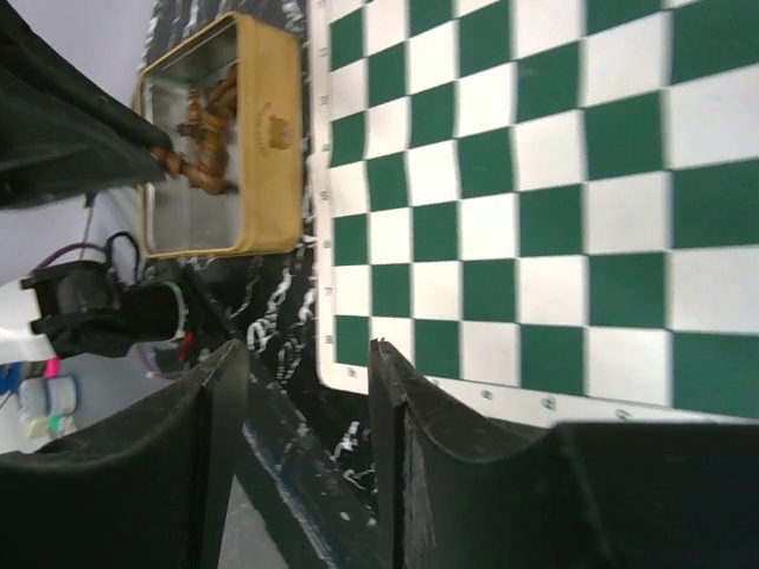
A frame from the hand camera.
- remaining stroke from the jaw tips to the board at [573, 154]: 5 in.
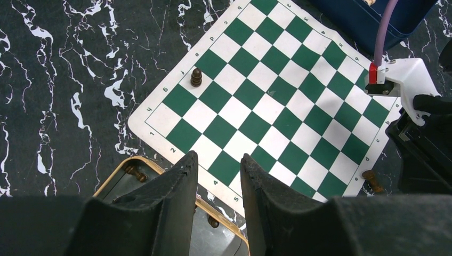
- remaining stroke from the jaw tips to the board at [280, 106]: 7 in.
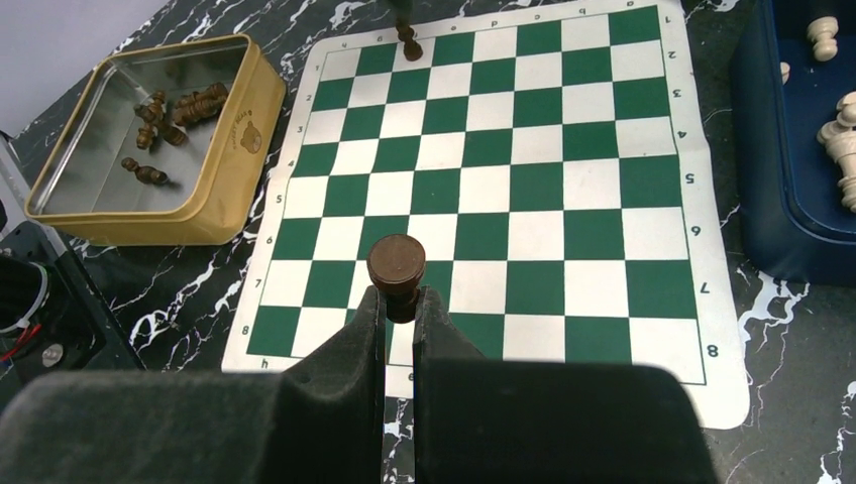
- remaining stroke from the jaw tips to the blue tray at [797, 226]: 2 in.
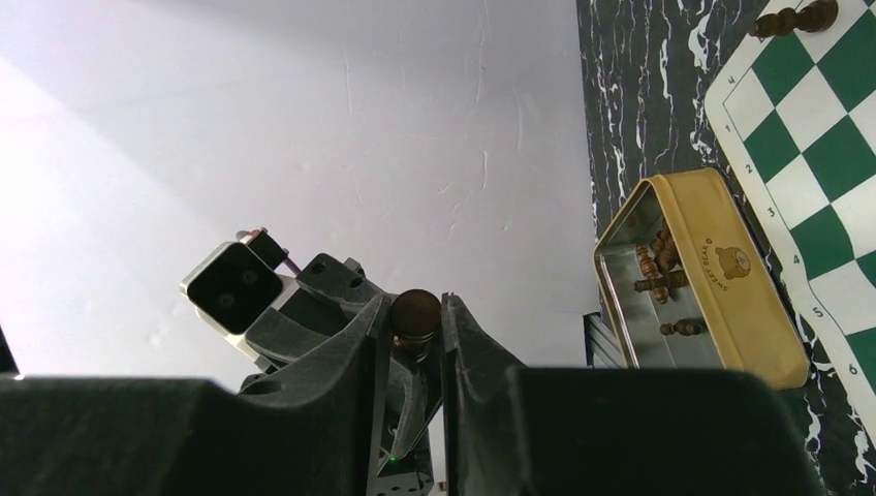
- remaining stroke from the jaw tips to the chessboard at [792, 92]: 7 in.
